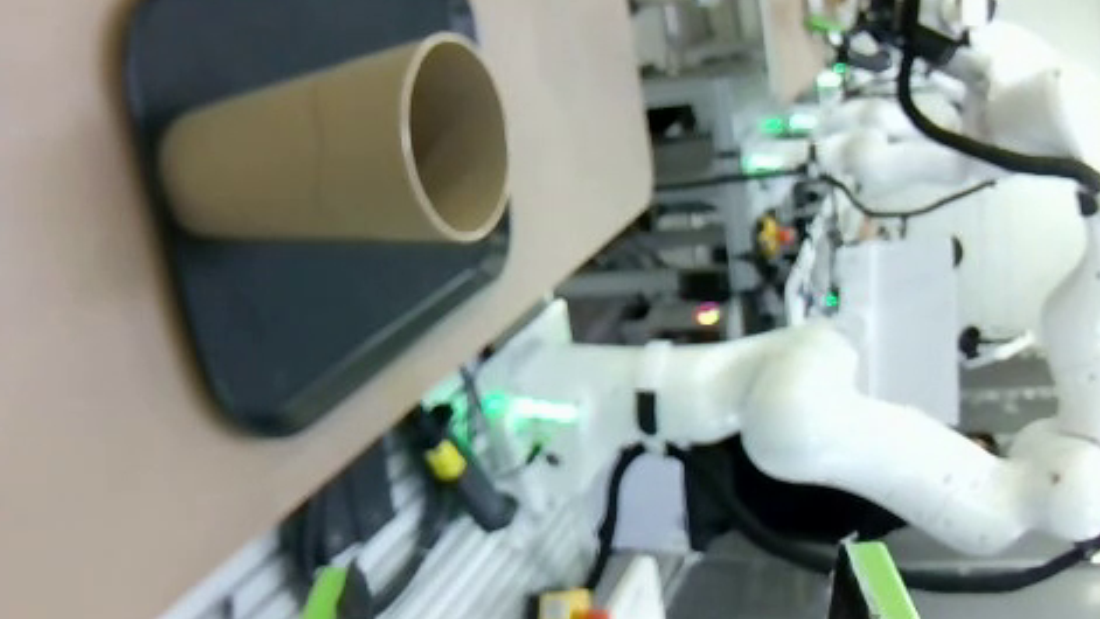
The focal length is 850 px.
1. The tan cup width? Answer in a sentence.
The physical width of the tan cup comes out to 7.3 centimetres.
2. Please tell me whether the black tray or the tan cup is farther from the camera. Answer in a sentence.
Given the black tray and the tan cup, the farther one from the lens is the black tray.
